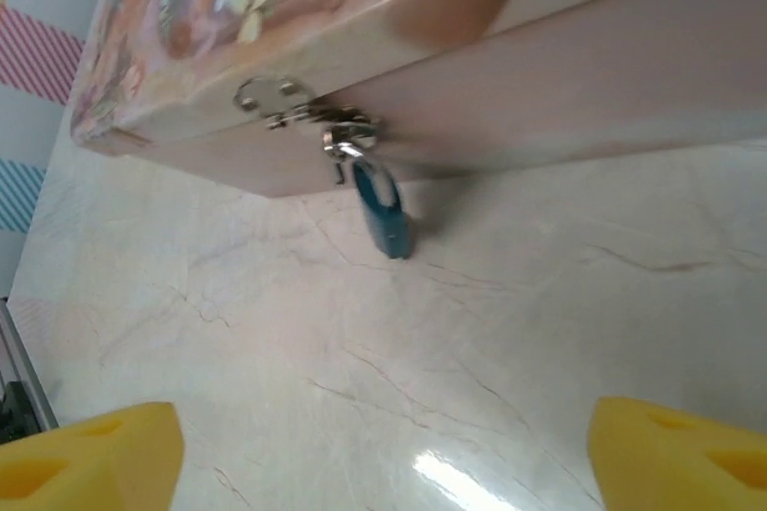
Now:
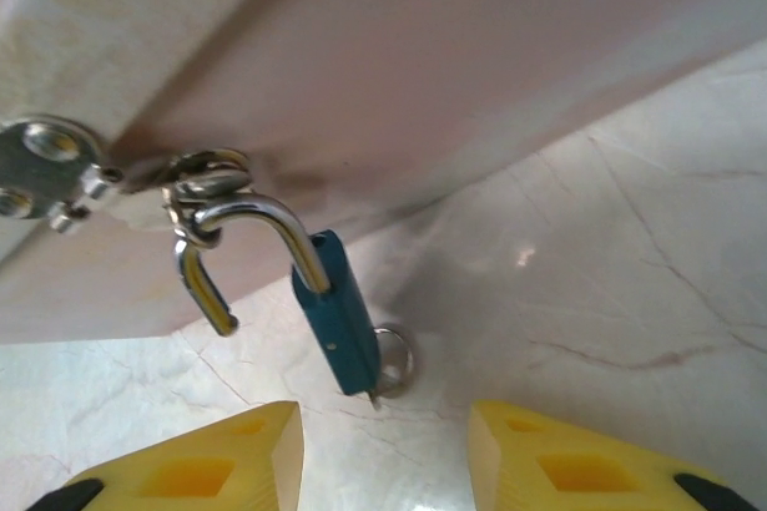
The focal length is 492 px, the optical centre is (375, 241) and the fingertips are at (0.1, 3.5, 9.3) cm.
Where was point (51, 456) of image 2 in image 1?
[171, 286]
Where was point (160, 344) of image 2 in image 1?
[284, 213]
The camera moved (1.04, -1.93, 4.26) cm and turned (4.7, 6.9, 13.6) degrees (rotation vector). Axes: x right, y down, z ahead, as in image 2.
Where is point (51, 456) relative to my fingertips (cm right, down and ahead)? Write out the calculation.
In image 1: (171, 286)
Lens distortion: small
With the camera's turn undone = (171, 286) rotated by (-4.7, -6.9, -13.6) degrees = (117, 389)
Disparity in y = 389 - 456 = -67 px
Pixels from centre = 389 - 241 = 148 px
Depth = (focal length * move down - pixels from centre * move ahead) / disparity = (492 * (-1.93) - 148 * 4.26) / (-67) = (-949.56 - 630.48) / (-67) = -1580.04 / (-67) = 23.6 cm
Right of the camera ≈ -15.8 cm
Down from the camera ≈ 10.5 cm
Offset = (right, down, depth) - fingertips = (-15.8, 10.5, 23.6) - (0.1, 3.5, 9.3) = (-15.9, 7.0, 14.3) cm
Between the fingers? no
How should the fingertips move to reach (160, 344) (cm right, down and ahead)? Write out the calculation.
In image 1: (284, 213)
Lens distortion: small
With the camera's turn undone = (284, 213) rotated by (-4.7, -6.9, -13.6) degrees = (222, 283)
Disparity in x = 222 - 160 = 62 px
Pixels from centre = 222 - 375 = -153 px
Depth = (focal length * move right - pixels from centre * move ahead) / disparity = (492 * 1.04 - (-153) * 4.26) / 62 = (511.68 - (-651.78)) / 62 = 1163.46 / 62 = 18.8 cm
Right of the camera ≈ -8.3 cm
Down from the camera ≈ 4.0 cm
Offset = (right, down, depth) - fingertips = (-8.3, 4.0, 18.8) - (0.1, 3.5, 9.3) = (-8.4, 0.5, 9.5) cm
Between the fingers? no
